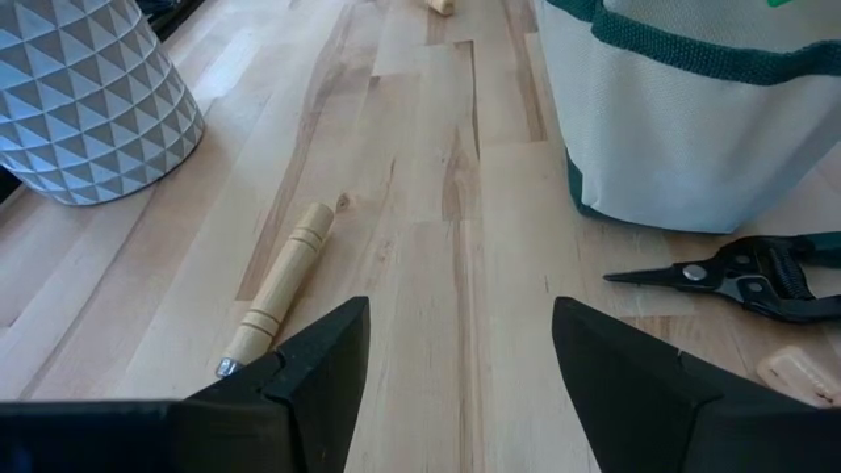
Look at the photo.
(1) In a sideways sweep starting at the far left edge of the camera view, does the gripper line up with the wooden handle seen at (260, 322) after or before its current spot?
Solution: before
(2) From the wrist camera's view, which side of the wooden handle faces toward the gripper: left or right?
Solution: right
